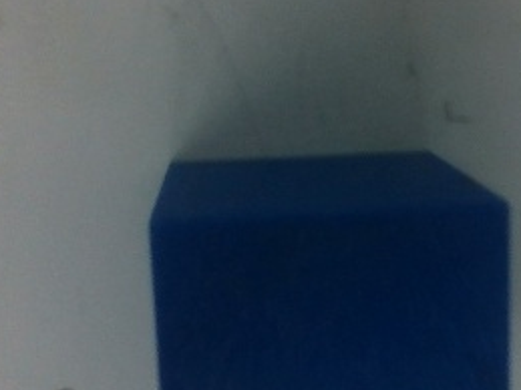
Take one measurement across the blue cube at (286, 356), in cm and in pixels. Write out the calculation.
Actual span ≈ 4.8 cm
Endpoints: (157, 364), (506, 344)
Apparent span = sqrt((506 - 157)^2 + (364 - 344)^2) = 350 px
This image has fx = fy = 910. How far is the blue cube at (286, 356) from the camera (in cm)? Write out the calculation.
Distance = focal length * actual span / apparent span = 910 * 4.8 / 350 = 12.5 cm
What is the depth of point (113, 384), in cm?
17.1
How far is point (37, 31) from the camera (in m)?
0.16
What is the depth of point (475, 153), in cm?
16.7
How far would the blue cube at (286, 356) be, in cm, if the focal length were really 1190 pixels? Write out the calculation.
Distance = focal length * actual span / apparent span = 1190 * 4.8 / 350 = 16.3 cm
